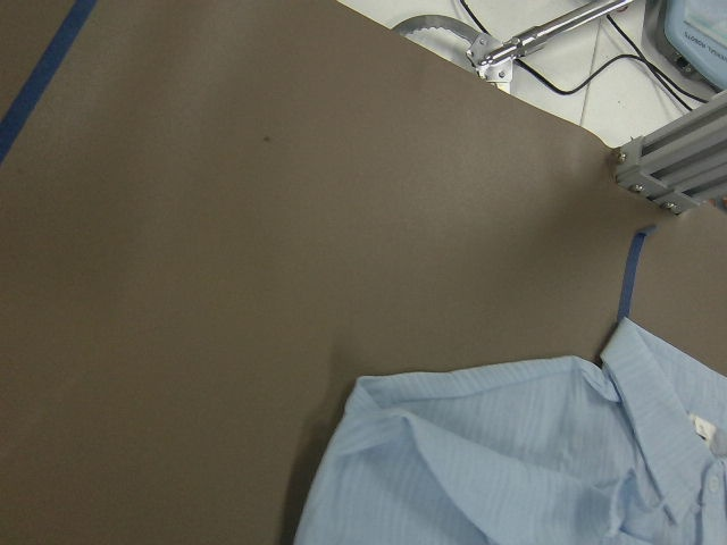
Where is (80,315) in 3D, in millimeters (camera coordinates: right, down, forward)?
(-141, 20, 263)

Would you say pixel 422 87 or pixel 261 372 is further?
pixel 422 87

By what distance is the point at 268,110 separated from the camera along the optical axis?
12.66 inches

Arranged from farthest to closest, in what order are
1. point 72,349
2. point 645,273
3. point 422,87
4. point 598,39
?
point 598,39, point 645,273, point 422,87, point 72,349

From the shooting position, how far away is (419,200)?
34.4 centimetres

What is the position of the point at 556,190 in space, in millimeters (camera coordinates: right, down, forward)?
(140, -62, 385)

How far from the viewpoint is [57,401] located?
0.251 meters

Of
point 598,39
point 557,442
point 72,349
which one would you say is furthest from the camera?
point 598,39

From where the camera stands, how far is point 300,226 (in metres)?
0.313

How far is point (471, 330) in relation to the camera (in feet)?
1.103

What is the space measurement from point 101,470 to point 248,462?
2.72 inches

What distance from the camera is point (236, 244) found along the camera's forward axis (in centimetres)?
29.7

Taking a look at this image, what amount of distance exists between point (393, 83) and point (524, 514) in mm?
289

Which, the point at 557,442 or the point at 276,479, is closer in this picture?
the point at 276,479

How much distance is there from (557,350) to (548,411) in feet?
0.136

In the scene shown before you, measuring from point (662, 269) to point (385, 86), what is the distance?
0.252 m

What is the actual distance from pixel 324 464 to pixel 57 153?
8.54 inches

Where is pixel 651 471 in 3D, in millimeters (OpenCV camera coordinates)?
(196, 134, 360)

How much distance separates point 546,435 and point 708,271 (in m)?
0.207

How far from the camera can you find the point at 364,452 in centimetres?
29.6

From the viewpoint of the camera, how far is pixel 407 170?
0.346 m

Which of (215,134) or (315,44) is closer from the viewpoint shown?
(215,134)

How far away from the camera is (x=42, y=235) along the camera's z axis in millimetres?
265
